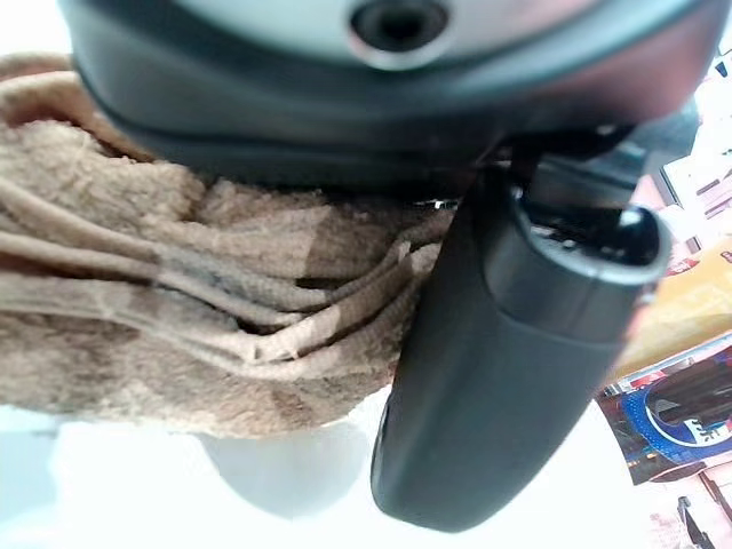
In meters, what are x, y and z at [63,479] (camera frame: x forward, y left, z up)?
(0.088, 0.082, -0.049)

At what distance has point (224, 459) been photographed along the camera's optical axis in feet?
0.374

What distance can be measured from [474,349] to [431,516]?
0.046 metres

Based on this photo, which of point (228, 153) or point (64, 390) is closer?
point (228, 153)

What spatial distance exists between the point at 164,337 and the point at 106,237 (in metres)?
0.025

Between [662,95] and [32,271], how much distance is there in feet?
0.394

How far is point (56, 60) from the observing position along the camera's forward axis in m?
0.073

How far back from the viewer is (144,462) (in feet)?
0.332

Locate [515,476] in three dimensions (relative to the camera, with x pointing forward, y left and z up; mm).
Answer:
(71, -27, -38)

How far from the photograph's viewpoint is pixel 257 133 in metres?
0.055

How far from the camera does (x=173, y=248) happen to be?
76 millimetres

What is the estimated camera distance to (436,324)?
70 millimetres

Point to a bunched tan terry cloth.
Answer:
[173, 310]

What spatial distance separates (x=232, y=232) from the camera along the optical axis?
75 millimetres

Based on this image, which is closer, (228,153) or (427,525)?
(228,153)

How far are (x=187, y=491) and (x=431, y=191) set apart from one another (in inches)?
4.28

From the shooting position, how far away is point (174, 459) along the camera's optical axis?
0.347 ft
